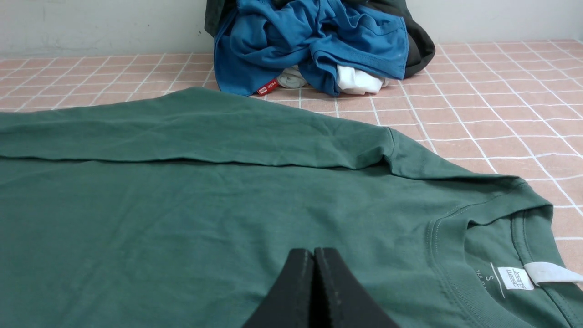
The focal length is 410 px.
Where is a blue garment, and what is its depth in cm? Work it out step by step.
Location: (316, 34)
Edges: (214, 47), (408, 47)
Apparent size = 408 − 214 = 194 px
True size ≈ 27.0 cm
Depth = focal length × true size / apparent size = 410 × 27.0 / 194 = 57.1 cm
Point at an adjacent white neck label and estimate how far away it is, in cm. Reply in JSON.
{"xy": [545, 272], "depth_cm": 29.5}
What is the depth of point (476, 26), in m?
0.745
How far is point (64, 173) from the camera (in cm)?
43.2
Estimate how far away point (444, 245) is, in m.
0.324
